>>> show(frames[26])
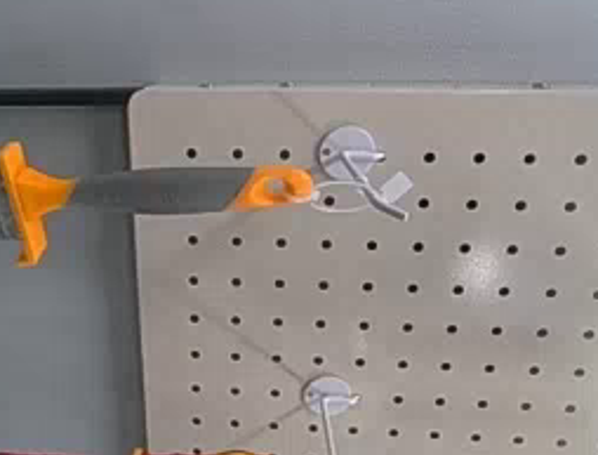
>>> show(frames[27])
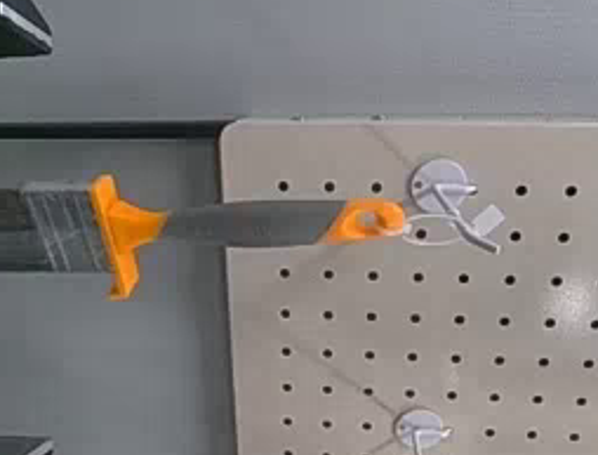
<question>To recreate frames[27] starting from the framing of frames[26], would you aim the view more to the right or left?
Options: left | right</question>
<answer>left</answer>
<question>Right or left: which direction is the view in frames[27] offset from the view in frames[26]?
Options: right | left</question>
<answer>left</answer>
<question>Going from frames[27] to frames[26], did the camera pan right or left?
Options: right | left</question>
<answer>right</answer>
